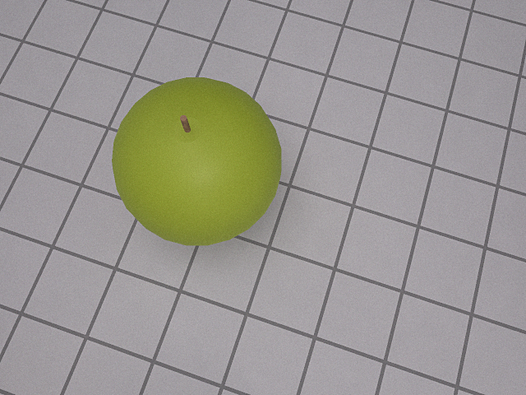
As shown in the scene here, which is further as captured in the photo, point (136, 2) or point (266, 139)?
point (136, 2)

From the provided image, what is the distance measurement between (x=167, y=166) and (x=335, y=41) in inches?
5.81

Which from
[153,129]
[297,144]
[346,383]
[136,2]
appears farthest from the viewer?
[136,2]

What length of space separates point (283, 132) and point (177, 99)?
3.32 inches

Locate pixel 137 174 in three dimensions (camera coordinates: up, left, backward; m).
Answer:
(0.009, 0.050, -0.189)

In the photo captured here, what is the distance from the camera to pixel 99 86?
271 millimetres

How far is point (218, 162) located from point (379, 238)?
0.341ft

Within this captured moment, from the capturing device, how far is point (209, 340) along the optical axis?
23.1 cm

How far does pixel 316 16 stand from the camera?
285mm

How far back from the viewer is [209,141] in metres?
0.186

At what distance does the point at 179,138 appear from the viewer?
18.6cm

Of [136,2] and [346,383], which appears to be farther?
[136,2]

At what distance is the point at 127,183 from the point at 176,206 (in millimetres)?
23

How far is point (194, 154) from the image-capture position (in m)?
0.185

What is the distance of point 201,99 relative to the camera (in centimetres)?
19.3

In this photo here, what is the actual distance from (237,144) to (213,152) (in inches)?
0.41

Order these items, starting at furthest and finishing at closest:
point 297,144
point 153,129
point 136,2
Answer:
point 136,2, point 297,144, point 153,129

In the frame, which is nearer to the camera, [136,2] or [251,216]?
[251,216]

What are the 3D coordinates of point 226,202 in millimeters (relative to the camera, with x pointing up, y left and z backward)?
(-2, 15, -191)

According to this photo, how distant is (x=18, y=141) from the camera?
0.261 metres

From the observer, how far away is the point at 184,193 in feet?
0.610

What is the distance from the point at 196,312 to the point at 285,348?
0.154 feet

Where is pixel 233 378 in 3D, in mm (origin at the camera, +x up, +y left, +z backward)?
(-86, 14, -226)
